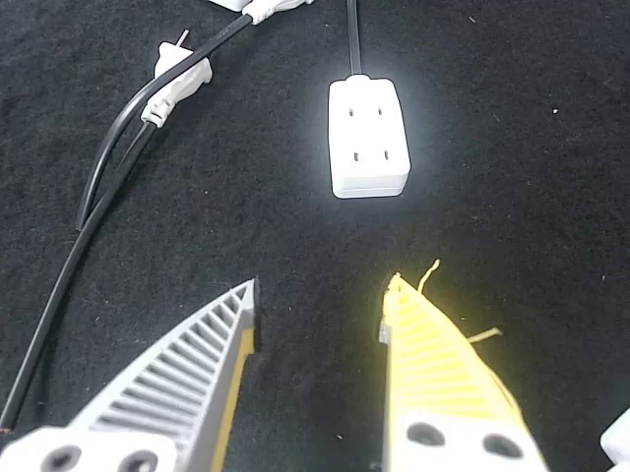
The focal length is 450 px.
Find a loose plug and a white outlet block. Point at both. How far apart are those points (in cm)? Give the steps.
Loose plug: pixel (190, 81), depth ≈ 19.9 cm
White outlet block: pixel (369, 138), depth ≈ 17.6 cm
Difference across the image ≈ 8.2 cm
Depth difference = 19.9 − 17.6 = 2.3 cm
Total distance = √(difference across the image² + depth difference²) = √(8.2² + 2.3²) = 8.5 cm
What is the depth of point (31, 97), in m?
0.210
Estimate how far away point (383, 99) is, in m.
0.186
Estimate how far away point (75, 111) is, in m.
0.207
